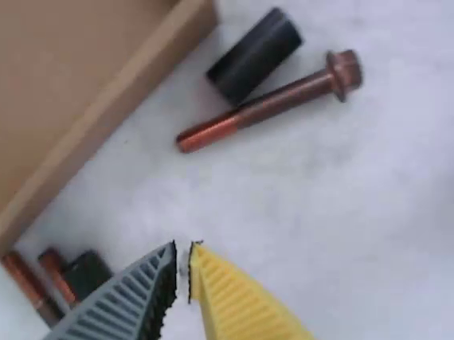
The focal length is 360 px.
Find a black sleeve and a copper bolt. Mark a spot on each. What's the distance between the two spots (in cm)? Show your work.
Black sleeve: pixel (255, 55), depth ~ 15.2 cm
Copper bolt: pixel (272, 103), depth ~ 15.8 cm
Gap in the image plane ~ 2.1 cm
Depth gap = 15.8 - 15.2 = 0.6 cm
Total distance = sqrt(gap in the image plane**2 + depth gap**2) = sqrt(2.1**2 + 0.6**2) = 2.2 cm
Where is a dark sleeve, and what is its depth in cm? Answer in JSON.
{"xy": [89, 274], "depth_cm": 18.5}
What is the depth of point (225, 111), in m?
0.165
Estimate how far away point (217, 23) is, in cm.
15.3
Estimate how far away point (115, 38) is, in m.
0.163
